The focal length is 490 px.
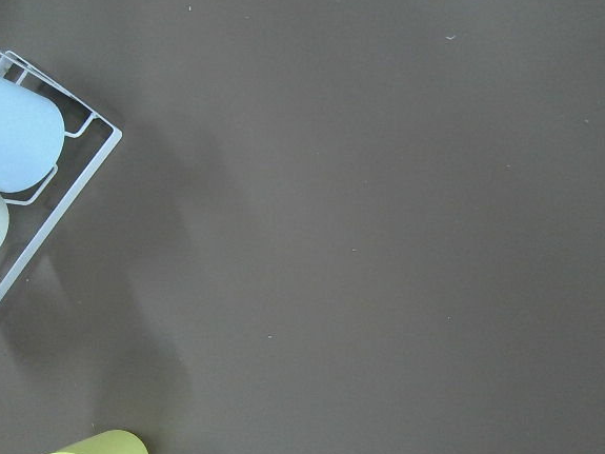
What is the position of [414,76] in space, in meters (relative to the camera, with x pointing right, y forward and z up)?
(0.096, 0.418, 0.129)

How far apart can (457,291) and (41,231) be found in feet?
1.18

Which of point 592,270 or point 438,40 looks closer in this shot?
point 592,270

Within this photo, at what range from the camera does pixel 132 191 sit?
1.421 feet

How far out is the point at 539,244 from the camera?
397mm

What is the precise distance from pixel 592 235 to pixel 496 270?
0.271ft

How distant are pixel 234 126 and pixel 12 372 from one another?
0.29 metres

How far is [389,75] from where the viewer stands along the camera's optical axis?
0.42m

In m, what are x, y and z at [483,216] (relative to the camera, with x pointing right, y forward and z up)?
(0.150, 0.403, 0.009)

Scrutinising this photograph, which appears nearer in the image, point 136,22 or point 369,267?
point 369,267

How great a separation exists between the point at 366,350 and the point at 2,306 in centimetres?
32.1

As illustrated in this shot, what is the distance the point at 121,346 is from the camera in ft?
1.39

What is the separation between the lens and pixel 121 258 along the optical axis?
0.43m

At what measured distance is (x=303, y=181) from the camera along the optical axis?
0.42 m

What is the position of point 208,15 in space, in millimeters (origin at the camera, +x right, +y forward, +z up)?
(-84, 439, 190)

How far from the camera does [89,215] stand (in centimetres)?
43.5

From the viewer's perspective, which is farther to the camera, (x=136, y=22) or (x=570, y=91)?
(x=136, y=22)

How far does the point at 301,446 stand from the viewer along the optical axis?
0.40 metres

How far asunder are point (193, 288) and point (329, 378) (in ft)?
0.45

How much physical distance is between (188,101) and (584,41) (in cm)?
34.2

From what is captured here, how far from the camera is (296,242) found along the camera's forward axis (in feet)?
1.36
